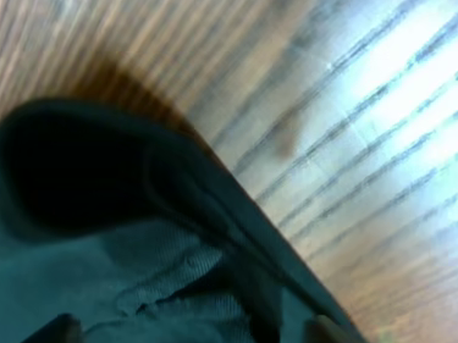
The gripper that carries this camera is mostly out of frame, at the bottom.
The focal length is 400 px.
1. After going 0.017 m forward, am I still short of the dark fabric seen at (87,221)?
Yep
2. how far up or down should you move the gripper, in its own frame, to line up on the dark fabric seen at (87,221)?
0.015 m up
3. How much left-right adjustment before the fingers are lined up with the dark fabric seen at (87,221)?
0.030 m to the left
